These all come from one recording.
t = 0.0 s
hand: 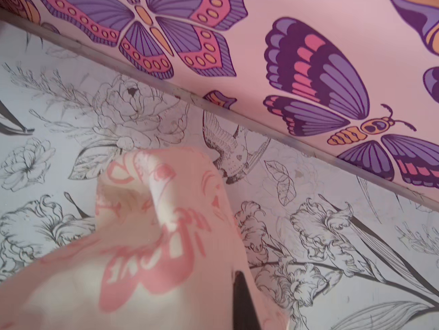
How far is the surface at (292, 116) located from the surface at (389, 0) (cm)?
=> 16.9
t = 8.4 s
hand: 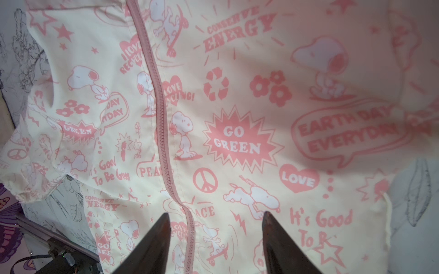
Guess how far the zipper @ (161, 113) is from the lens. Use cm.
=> 18.8
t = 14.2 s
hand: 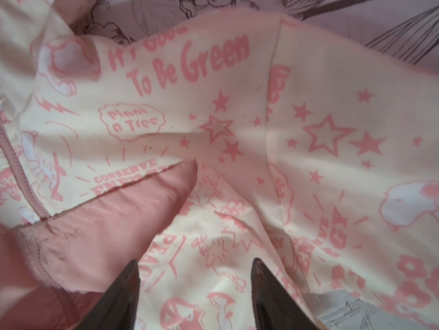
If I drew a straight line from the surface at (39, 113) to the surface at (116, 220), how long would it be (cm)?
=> 9.1
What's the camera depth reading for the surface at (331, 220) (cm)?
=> 13.4
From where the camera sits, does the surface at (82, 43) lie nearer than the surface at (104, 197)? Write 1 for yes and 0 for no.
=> 1
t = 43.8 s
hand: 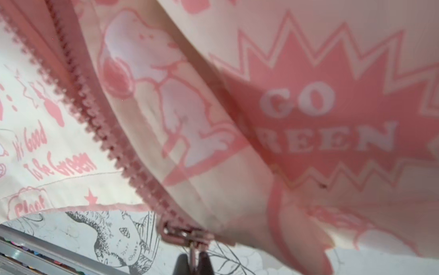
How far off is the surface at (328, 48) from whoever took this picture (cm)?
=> 7.1
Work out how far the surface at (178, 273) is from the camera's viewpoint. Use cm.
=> 8.5
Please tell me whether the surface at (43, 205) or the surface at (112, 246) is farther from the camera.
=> surface at (112, 246)
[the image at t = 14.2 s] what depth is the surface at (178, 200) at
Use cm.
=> 13.3
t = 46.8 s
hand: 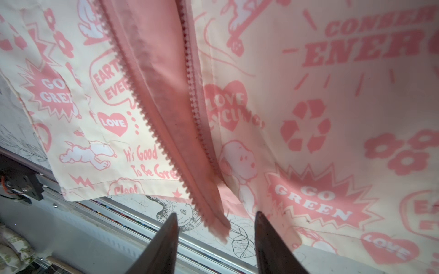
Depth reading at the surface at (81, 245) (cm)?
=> 34.4
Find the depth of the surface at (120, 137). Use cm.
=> 14.3
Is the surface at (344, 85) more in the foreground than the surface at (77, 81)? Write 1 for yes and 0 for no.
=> 1
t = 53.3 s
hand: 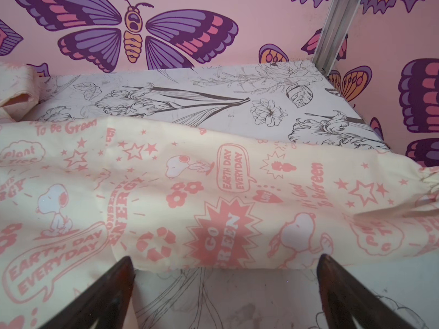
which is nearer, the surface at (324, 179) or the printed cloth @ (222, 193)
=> printed cloth @ (222, 193)
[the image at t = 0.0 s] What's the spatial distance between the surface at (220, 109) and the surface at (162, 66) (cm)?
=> 10.9
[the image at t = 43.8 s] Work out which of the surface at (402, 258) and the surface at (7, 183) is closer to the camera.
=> surface at (402, 258)
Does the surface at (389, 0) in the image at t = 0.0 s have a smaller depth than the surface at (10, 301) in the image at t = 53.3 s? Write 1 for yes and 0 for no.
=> 0
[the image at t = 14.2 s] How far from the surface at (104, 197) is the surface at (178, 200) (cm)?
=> 5.8
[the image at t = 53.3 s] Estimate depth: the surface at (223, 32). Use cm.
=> 36.6
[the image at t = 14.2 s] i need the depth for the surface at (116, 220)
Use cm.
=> 14.4
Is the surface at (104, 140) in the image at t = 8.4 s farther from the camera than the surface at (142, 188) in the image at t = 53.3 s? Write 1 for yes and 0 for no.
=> 1
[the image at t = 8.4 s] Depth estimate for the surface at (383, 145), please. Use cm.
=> 10.3
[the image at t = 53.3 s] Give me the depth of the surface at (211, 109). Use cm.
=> 29.6
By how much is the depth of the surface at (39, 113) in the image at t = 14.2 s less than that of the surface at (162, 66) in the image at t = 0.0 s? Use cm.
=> 23.6
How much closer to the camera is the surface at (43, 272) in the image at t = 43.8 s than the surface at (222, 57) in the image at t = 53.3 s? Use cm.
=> 14.1
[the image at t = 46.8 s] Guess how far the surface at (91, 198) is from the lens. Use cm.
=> 17.4
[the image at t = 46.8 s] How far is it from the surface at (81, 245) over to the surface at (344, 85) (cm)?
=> 51.8
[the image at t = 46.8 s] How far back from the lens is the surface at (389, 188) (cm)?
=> 9.1
